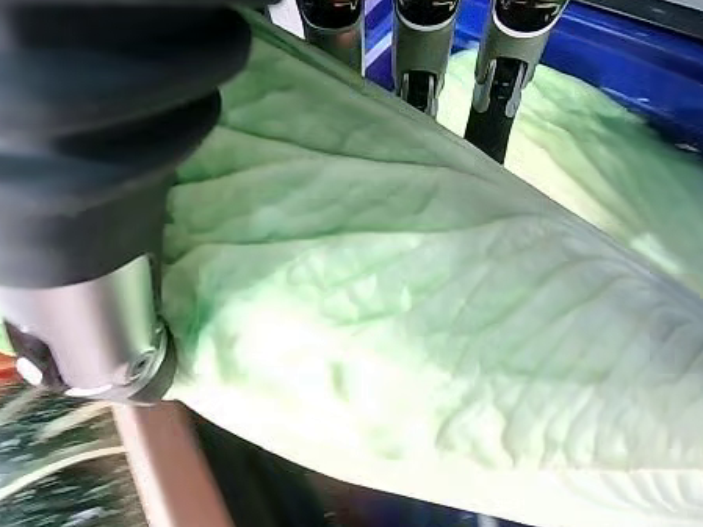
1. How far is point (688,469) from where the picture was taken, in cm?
9.2 cm
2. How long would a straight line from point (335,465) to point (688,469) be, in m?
0.067 m
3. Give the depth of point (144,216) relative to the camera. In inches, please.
2.5 in
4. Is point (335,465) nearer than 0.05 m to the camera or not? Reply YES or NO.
NO
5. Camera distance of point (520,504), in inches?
4.1 in
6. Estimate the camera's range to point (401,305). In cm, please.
8.8 cm
